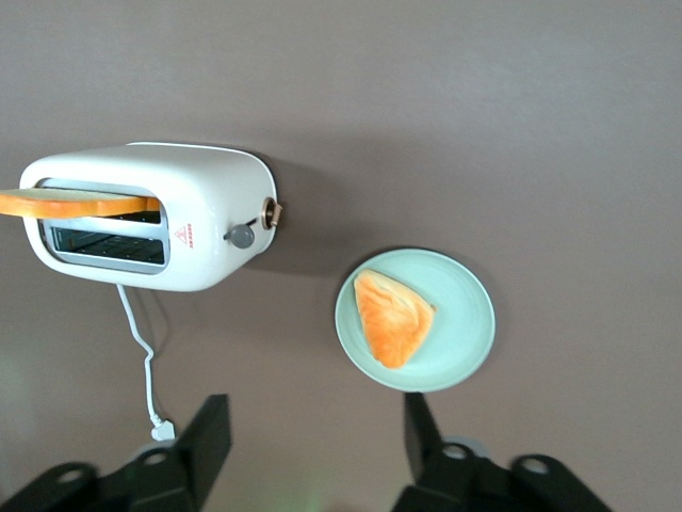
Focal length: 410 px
Question: Is the pale green plate located at (463, 330) on the left or right of the gripper as seen in the photo?
Answer: right

Question: What horizontal-and-vertical displacement aligns the gripper with the cream-white toaster located at (149, 219)? Measure in millimetres. Digits only. Count left and up as positive.
Answer: [184, 58]

Question: How far must the arm move sideways so the gripper is aligned with the orange pastry located at (391, 317)? Measure in millimetres. Digits only. Use signs: + is left.
Answer: -63

Question: Can you tell how far the orange pastry located at (391, 317) is from the camera? Measure in millimetres. Digits only.
Answer: 493

Question: How far ahead, along the approach direction, is the cream-white toaster located at (149, 219) from the gripper fingers? Measure in millimetres. Digits only.
Answer: 256

